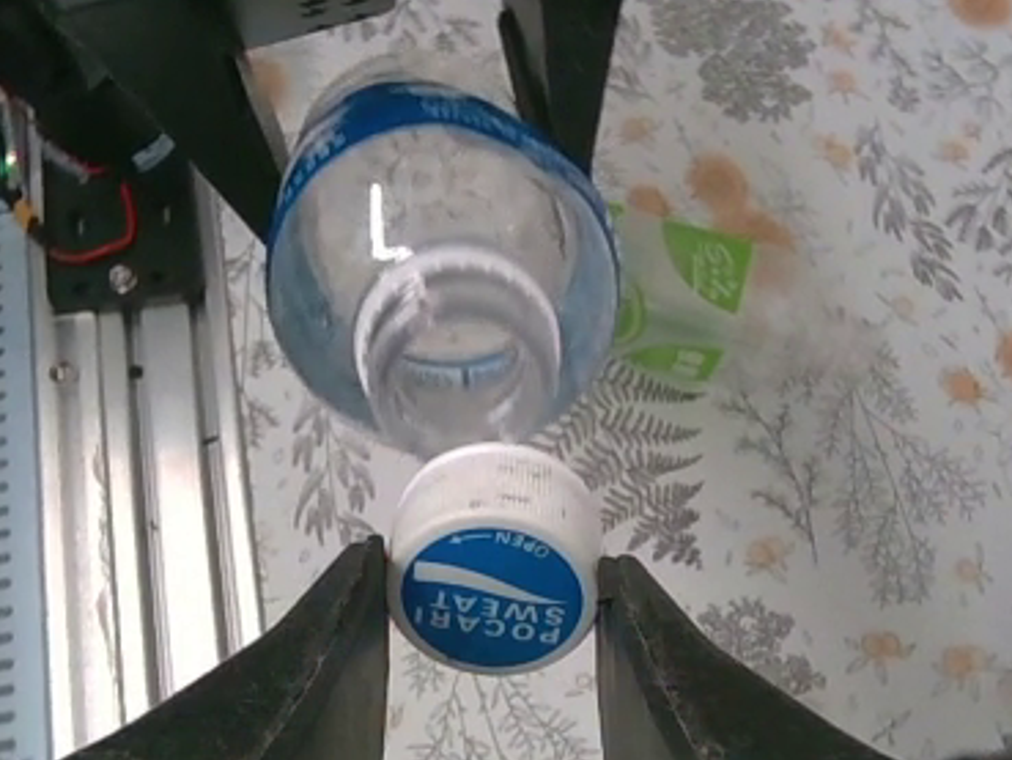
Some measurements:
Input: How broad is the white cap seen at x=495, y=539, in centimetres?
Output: 2.7
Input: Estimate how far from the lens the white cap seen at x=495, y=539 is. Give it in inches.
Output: 5.4
